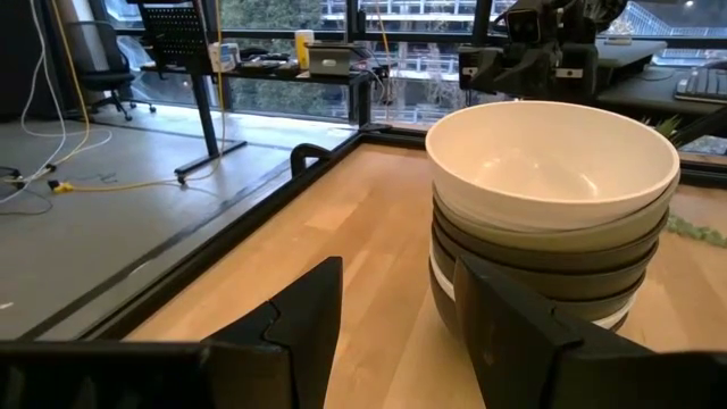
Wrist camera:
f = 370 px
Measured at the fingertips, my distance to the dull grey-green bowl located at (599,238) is 5.9 in.
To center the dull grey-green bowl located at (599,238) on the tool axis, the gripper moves 4.7 in right and 1.2 in down.
